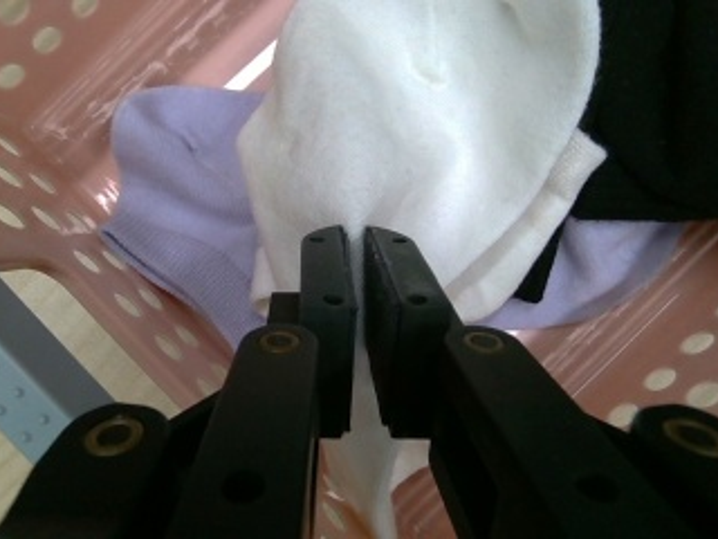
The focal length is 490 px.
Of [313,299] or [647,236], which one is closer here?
[313,299]

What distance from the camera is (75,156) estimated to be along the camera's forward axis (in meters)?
0.153

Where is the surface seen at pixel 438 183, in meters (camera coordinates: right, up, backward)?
(0.020, 0.022, -0.125)

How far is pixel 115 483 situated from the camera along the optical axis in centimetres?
5.0

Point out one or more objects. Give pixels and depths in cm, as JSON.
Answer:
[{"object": "lavender sock", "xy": [171, 212], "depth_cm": 15.0}, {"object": "white sock", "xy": [429, 135], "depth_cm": 12.5}]

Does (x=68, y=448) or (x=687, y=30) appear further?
(x=687, y=30)

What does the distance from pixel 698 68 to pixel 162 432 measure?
6.54 inches

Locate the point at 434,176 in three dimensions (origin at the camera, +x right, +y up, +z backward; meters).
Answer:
(0.019, 0.024, -0.125)

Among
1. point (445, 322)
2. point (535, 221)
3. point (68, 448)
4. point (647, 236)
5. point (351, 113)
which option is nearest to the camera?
point (68, 448)

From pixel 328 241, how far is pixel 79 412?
0.058 metres

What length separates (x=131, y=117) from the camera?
139 millimetres

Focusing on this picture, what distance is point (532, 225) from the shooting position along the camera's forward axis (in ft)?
0.458

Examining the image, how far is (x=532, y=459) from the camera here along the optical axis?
0.054 meters

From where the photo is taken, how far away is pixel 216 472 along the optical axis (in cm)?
5.1

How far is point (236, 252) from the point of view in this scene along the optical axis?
0.154m

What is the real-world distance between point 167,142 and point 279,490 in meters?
0.123

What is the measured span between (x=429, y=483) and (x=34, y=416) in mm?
126

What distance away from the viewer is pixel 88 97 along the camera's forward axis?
153 mm
